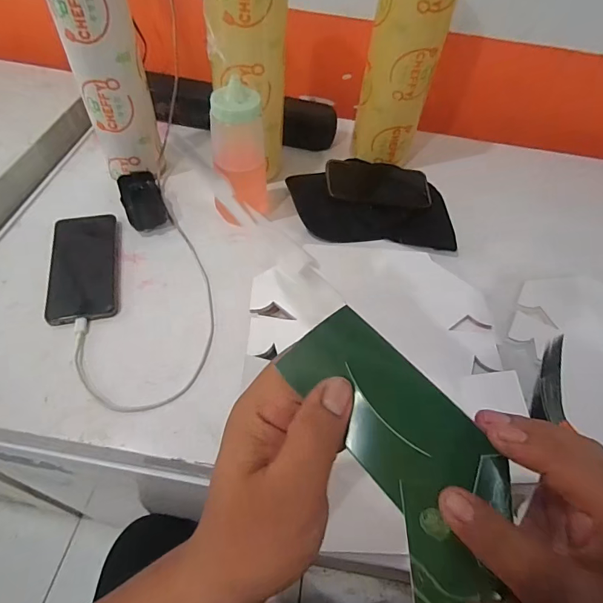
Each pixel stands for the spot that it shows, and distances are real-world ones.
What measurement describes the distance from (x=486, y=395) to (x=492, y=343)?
73mm

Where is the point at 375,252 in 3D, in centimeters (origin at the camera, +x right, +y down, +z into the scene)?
(9.8, -6.5, 53.5)

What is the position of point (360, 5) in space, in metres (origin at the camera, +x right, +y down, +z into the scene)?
(0.102, -0.511, 0.698)

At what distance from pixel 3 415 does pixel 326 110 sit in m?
0.607

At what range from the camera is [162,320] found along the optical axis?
1.589 feet

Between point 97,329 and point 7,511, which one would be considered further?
point 7,511

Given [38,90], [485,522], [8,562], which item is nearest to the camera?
[485,522]

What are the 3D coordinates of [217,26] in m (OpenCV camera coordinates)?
(-0.098, -0.320, 0.471)

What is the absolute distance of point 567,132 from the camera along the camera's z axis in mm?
864

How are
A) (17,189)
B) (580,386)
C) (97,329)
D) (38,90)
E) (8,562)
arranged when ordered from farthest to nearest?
(8,562), (38,90), (17,189), (580,386), (97,329)

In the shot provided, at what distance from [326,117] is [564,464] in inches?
24.77

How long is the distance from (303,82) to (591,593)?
33.44 inches

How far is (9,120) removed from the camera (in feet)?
2.221

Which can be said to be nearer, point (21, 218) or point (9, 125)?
point (21, 218)

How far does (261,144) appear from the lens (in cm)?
52.1

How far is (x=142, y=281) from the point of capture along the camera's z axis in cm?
51.0

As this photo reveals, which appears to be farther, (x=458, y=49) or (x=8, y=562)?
(x=8, y=562)

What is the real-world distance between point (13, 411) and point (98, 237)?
0.765 ft

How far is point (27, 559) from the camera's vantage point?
3.289 ft

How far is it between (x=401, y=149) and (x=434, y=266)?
9.44 inches

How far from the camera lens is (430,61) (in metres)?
0.554

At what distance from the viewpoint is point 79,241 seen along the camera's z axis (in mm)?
528

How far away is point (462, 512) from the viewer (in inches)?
6.90
